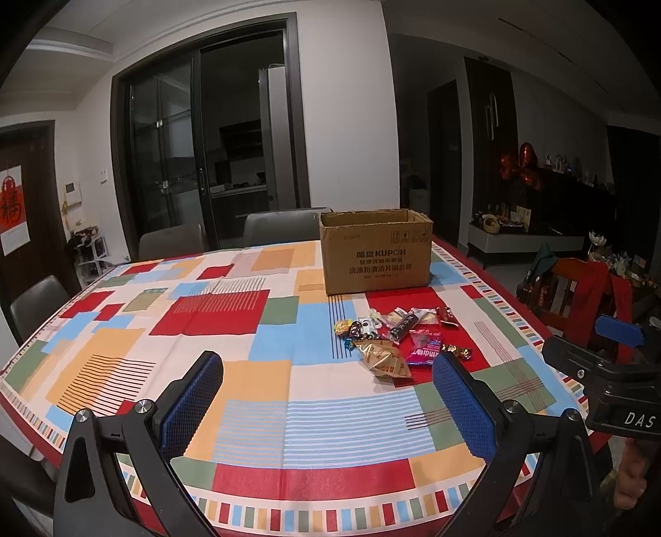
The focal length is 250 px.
- nearer item, the open brown cardboard box at pixel (x=375, y=251) vs the table at pixel (x=248, y=417): the table
- nearer item, the spot at (x=219, y=110) vs the spot at (x=397, y=309): the spot at (x=397, y=309)
- nearer item, the spot at (x=222, y=237) vs the spot at (x=244, y=73): the spot at (x=244, y=73)
- nearer item, the spot at (x=537, y=307) vs the spot at (x=204, y=262): the spot at (x=537, y=307)
- sensor-to-spot at (x=293, y=89) distance: 1.252 m
- range the spot at (x=204, y=262) to the table at pixel (x=248, y=417): 0.677 m
